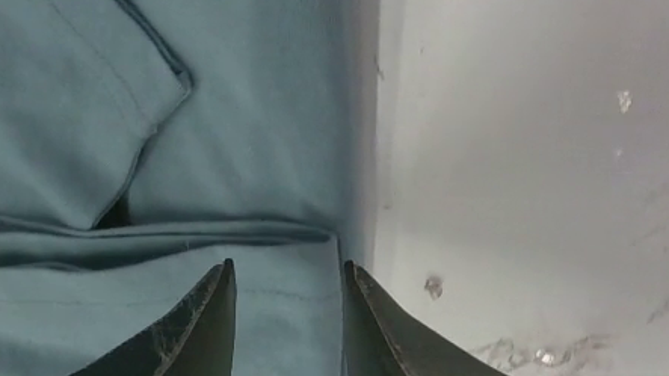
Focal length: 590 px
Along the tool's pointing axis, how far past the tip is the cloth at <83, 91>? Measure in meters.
0.06
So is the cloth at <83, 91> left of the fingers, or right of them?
left
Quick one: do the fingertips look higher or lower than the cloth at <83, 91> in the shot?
lower
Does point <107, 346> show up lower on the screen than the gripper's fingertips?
yes
